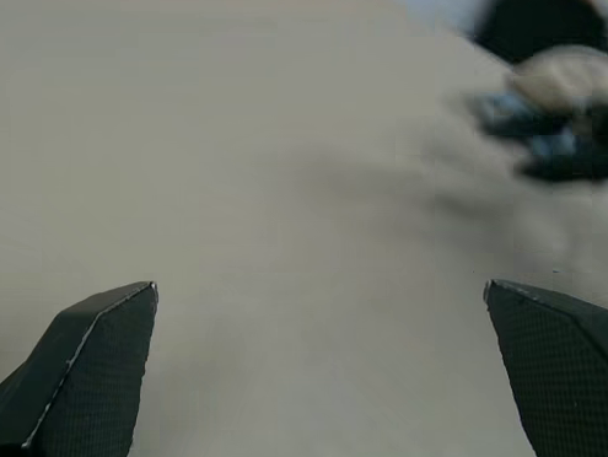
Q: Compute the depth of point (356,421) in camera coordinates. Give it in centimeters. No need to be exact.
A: ~23 centimeters.
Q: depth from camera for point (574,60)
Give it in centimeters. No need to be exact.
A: ~61 centimeters.
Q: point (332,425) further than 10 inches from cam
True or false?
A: False.
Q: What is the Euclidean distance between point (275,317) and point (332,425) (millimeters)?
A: ~62 millimeters.
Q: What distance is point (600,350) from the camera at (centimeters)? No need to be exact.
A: ~7 centimeters.
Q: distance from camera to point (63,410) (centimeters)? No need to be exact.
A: ~6 centimeters.
